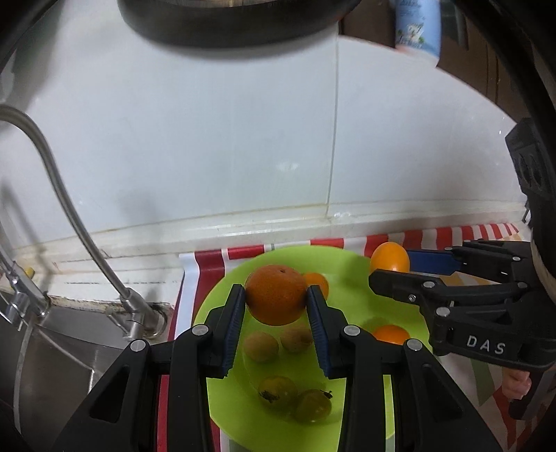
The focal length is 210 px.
Q1. Seen from the camera, which is farther off, the spot at pixel (226, 80) or the spot at pixel (447, 178)?
A1. Farther: the spot at pixel (447, 178)

Q2. Can you tell me which is farther away, the spot at pixel (436, 327) or the spot at pixel (289, 102)?
A2. The spot at pixel (289, 102) lies farther out.

Q3. how far between the spot at pixel (174, 70) and the spot at pixel (436, 327)
(in cm)
A3. My estimate is 24.9 cm.

